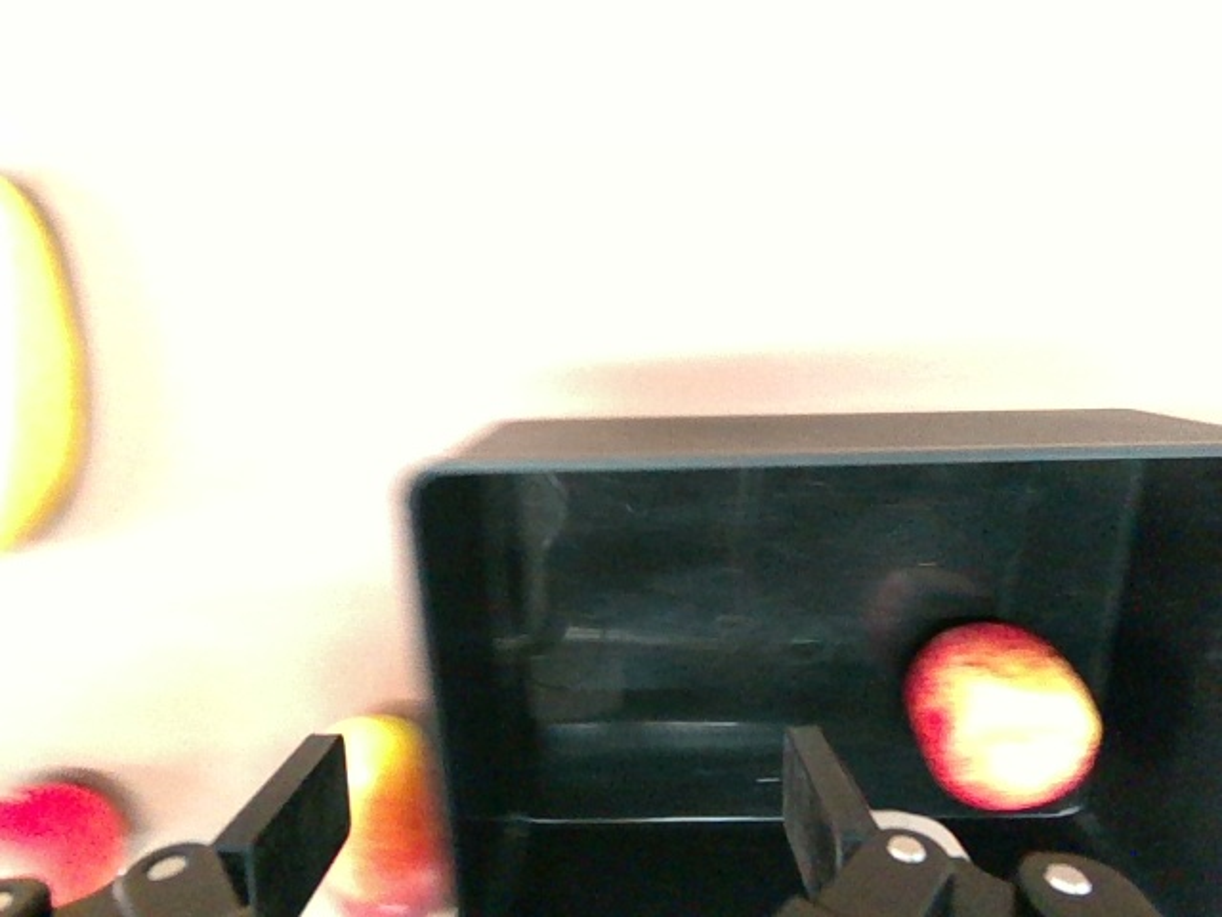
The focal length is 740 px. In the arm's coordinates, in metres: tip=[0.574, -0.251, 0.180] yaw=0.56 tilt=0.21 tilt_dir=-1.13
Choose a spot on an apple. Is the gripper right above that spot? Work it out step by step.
Apple: at (1003, 715)
Spot straight below the gripper: (604, 485)
Error right in the picture ≈ 0.163 m
Error up in the picture ≈ -0.080 m
Picture right, in the arm's axes = (cos(yaw), sin(yaw)) = (cos(0.56), sin(0.56)) = (0.847, 0.531)
Picture up, in the arm's axes = (-sin(yaw), cos(yaw)) = (-0.531, 0.847)
Move = error right × picture right + error up × picture up = 0.163 × (0.847, 0.531) + (-0.080) × (-0.531, 0.847) = (0.181, 0.019) m
New position = tip + move = (0.574, -0.251) + (0.181, 0.019) = (0.755, -0.232) m
Distance to move = √(0.181² + 0.019²) = 0.182 m
Lined up (within 0.02 m)? 0.182 ≥ 0.02, so no
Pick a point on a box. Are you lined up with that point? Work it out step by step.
Box: at (655, 593)
Spot straight below the gripper: (604, 485)
Error right in the picture ≈ 0.024 m
Error up in the picture ≈ -0.055 m
Picture right, in the arm's axes = (cos(yaw), sin(yaw)) = (cos(0.56), sin(0.56)) = (0.847, 0.531)
Picture up, in the arm's axes = (-sin(yaw), cos(yaw)) = (-0.531, 0.847)
Move = error right × picture right + error up × picture up = 0.024 × (0.847, 0.531) + (-0.055) × (-0.531, 0.847) = (0.050, -0.034) m
New position = tip + move = (0.574, -0.251) + (0.050, -0.034) = (0.624, -0.285) m
Distance to move = √(0.050² + (-0.034)²) = 0.060 m
Lined up (within 0.02 m)? 0.060 ≥ 0.02, so no
